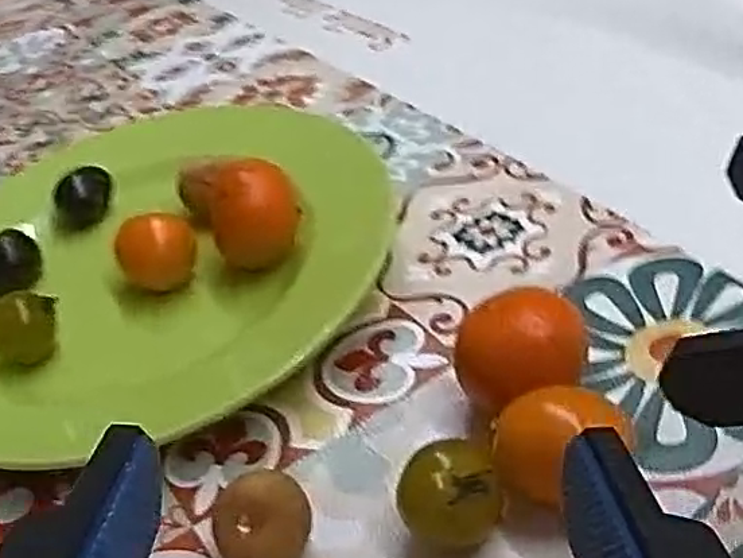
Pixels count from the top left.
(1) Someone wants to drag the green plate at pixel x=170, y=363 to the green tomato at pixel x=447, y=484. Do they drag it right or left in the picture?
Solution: right
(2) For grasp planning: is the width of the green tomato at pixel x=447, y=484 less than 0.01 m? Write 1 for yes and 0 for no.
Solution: 0
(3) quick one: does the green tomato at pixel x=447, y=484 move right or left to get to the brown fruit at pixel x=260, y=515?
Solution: left
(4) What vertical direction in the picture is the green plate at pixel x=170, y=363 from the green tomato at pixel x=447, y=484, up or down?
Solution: up
